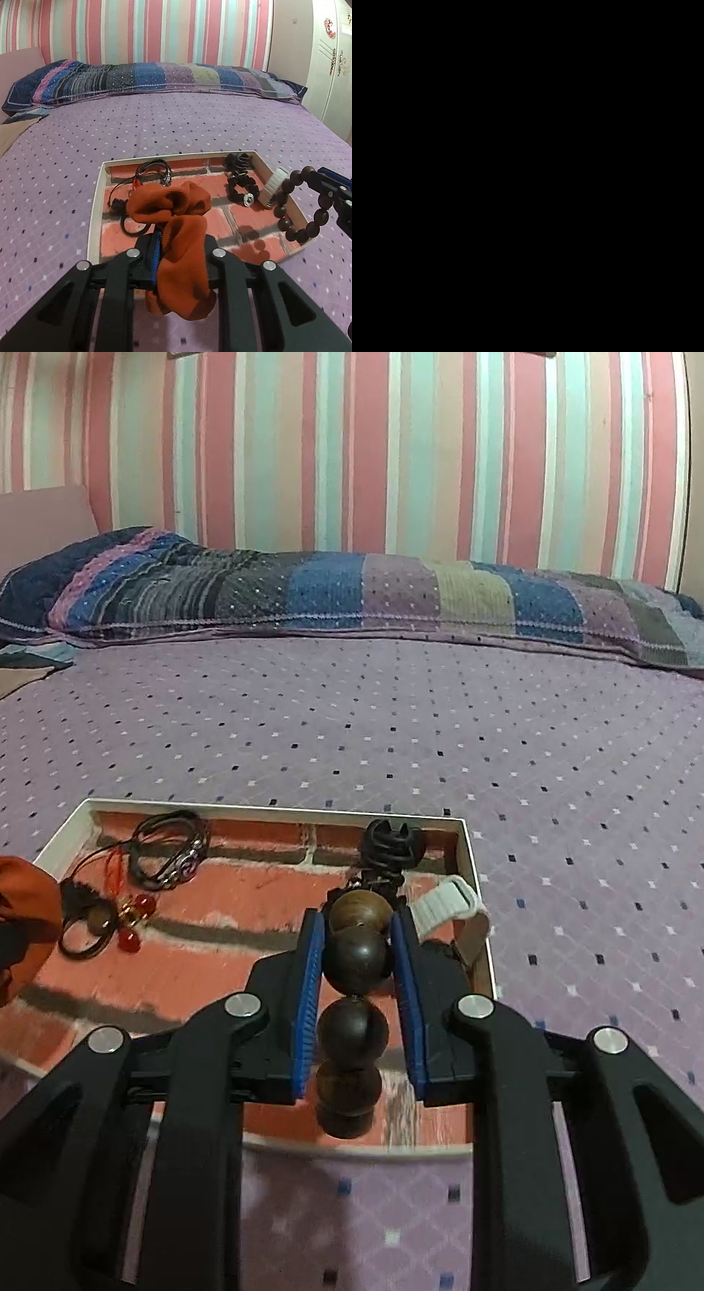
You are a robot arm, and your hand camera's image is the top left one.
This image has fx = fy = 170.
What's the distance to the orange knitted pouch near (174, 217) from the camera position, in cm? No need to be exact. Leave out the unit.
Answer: 10
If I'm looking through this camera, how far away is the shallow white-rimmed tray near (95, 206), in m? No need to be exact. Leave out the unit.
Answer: 0.23
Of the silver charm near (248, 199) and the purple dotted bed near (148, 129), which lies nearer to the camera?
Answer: silver charm
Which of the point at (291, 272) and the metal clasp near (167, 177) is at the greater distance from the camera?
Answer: metal clasp near (167, 177)
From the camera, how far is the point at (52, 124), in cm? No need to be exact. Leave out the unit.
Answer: 54
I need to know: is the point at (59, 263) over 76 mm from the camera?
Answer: yep
